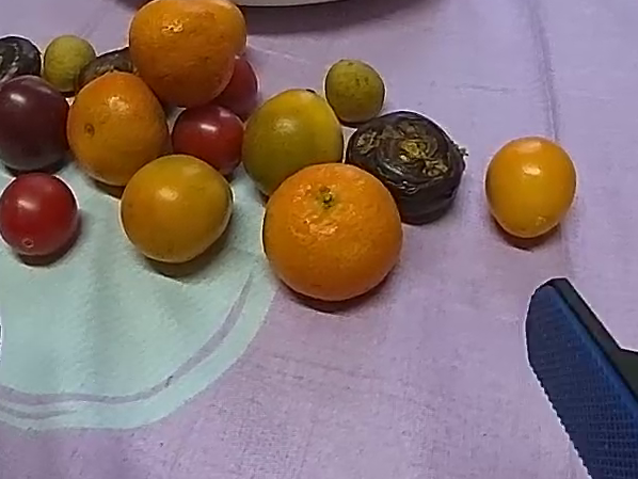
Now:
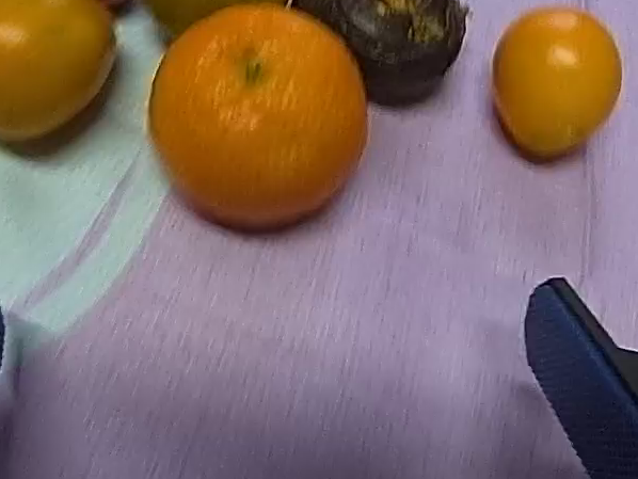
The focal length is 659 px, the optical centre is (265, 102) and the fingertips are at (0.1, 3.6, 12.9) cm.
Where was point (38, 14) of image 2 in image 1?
[184, 180]
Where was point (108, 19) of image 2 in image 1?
[225, 183]
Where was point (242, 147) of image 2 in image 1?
[326, 245]
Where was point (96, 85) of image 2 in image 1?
[222, 226]
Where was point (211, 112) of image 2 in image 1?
[305, 226]
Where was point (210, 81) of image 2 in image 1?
[302, 210]
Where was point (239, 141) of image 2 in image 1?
[324, 241]
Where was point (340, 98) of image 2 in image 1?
[382, 212]
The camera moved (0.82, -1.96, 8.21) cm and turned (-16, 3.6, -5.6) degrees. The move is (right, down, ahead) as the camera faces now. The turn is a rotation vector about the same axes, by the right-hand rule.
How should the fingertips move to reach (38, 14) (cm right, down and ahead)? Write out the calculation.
Match in image 1: (184, 180)
Lens distortion: too large to triangulate
Estimated depth ≈ 13.4 cm
Right of the camera ≈ -4.8 cm
Down from the camera ≈ -1.9 cm
From the fingertips = (right, down, depth) - fingertips = (-4.8, -1.9, 13.4) - (0.1, 3.6, 12.9) = (-4.9, -5.5, 0.5) cm
Between the fingers? no
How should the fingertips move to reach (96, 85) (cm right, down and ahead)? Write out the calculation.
Match in image 1: (222, 226)
Lens distortion: small
With the camera's turn undone = (222, 226) rotated by (16, -3.6, 5.6) degrees = (178, 34)
Disparity in x = 178 - 96 = 82 px
Pixels from centre = 178 - 265 = -87 px
Depth = (focal length * move right - pixels from centre * move ahead) / disparity = (659 * 0.82 - (-87) * 8.21) / 82 = (540.38 - (-714.27)) / 82 = 1254.65 / 82 = 15.3 cm
Right of the camera = (x - centre x) * depth / focal length = (96 - 265) * 15.3 / 659 = -3.9 cm
Down from the camera = (y - centre y) * depth / focal length = (85 - 102) * 15.3 / 659 = -0.4 cm
From the fingertips = (right, down, depth) - fingertips = (-3.9, -0.4, 15.3) - (0.1, 3.6, 12.9) = (-4.0, -4.0, 2.4) cm
Between the fingers? no
